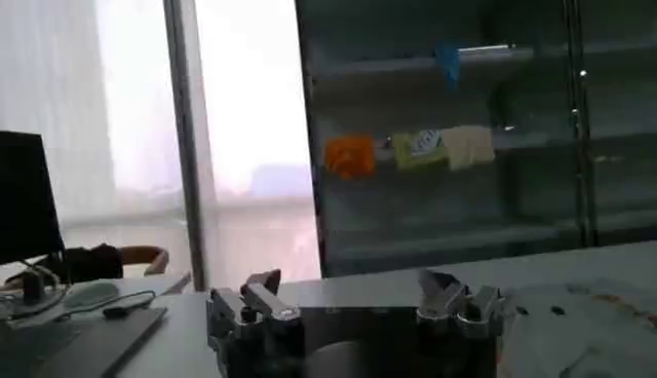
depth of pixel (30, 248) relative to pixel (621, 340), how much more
46.9 cm
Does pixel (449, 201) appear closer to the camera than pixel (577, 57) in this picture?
No
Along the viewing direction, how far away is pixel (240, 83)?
182.5 cm
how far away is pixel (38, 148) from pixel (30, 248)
25.7 cm
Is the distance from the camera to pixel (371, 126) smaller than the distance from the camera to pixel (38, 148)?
No
